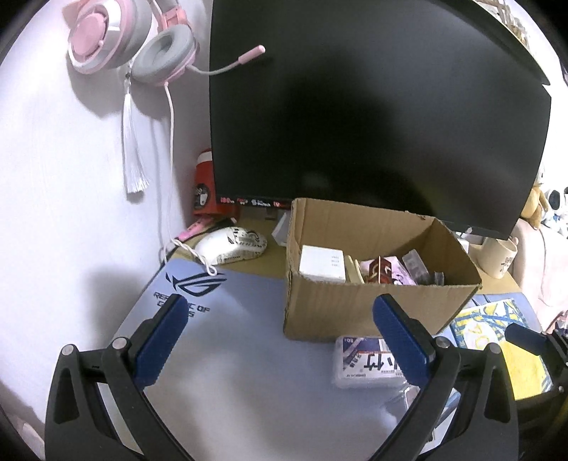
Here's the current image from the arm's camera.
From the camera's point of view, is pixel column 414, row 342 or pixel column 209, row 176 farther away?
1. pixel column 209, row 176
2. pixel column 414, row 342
1. pixel column 209, row 176
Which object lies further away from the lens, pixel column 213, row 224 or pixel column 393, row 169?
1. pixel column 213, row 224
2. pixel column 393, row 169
1. pixel column 213, row 224
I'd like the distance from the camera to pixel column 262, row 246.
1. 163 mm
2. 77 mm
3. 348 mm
3. 348 mm
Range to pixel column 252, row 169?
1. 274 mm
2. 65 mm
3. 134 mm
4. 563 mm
1. 274 mm
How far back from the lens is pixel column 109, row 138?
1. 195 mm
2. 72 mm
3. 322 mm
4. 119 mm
1. 195 mm
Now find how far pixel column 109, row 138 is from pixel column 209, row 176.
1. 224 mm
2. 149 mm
1. 224 mm
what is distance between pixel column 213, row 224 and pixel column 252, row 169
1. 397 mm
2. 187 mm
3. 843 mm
2. 187 mm
